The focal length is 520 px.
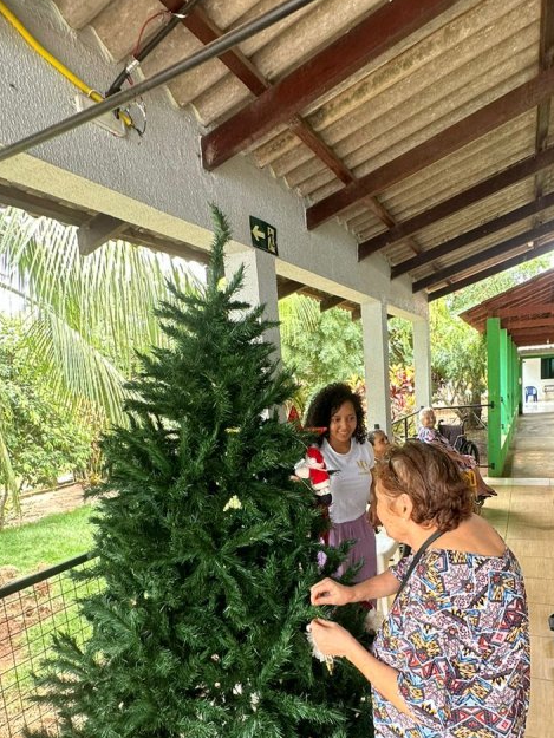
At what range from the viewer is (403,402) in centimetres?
1360

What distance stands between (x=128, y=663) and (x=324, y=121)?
9.55 feet

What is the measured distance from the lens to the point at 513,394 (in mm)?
14148

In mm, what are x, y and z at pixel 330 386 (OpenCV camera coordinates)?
(295, 123, 2875)

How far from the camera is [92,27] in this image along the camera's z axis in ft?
7.06

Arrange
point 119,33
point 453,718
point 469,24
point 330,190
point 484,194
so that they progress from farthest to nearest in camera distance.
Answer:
1. point 484,194
2. point 330,190
3. point 469,24
4. point 119,33
5. point 453,718

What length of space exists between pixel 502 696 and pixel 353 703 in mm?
415

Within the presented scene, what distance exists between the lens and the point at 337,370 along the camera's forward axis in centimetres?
1195

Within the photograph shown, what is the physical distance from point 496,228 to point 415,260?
90cm

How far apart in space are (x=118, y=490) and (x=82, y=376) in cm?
388

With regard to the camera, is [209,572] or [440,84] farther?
[440,84]

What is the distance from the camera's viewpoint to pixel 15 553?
907 cm

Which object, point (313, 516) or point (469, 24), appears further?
point (469, 24)

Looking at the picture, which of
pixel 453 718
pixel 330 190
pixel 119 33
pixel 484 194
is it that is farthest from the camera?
pixel 484 194

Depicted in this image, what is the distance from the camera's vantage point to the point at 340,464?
2692 millimetres

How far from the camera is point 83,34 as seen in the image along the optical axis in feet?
6.97

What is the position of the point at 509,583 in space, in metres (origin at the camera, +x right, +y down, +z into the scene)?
(0.49, 0.46, 1.02)

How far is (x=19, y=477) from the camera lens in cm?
922

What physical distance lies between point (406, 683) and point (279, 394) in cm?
71

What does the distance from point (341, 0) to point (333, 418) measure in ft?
5.60

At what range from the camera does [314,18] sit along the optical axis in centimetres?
233

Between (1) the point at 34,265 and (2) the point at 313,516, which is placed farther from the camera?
(1) the point at 34,265

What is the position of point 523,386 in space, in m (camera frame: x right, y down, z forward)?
(12.67, 1.11, 26.52)
